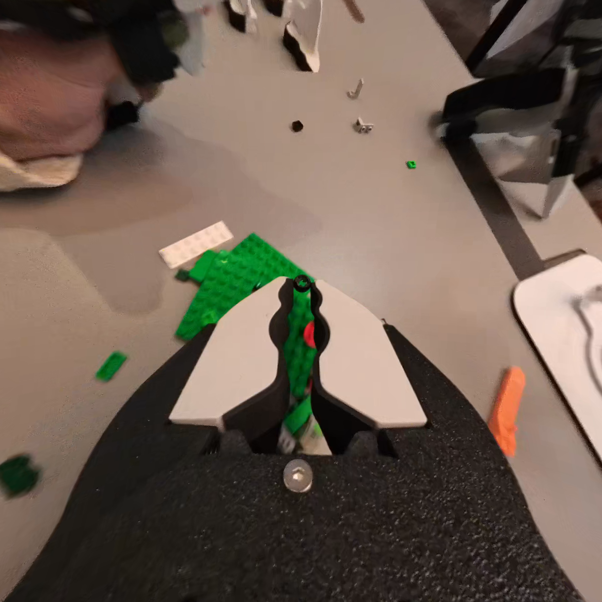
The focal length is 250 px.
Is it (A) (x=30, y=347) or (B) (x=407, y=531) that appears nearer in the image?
(B) (x=407, y=531)

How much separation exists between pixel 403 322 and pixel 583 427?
0.19m

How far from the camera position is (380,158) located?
26.1 cm

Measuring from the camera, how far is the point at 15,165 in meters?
0.16

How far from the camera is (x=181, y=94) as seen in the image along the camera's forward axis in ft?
0.73

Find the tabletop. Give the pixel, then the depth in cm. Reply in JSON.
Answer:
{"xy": [358, 212], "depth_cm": 23.3}

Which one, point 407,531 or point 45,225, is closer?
point 407,531

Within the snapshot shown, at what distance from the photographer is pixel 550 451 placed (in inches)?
8.15

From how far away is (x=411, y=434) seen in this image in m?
0.06

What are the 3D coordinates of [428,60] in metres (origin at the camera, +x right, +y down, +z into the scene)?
(0.198, -0.373, 0.392)

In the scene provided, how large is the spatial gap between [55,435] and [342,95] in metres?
0.37

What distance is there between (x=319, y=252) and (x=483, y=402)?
18.1 centimetres

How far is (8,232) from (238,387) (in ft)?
0.65

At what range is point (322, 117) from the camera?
257 millimetres

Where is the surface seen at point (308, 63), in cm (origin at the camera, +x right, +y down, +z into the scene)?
(0.9, -28.1, 29.8)

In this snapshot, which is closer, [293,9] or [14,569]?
[14,569]

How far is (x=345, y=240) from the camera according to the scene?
0.22 m

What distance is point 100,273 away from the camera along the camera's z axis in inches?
6.44
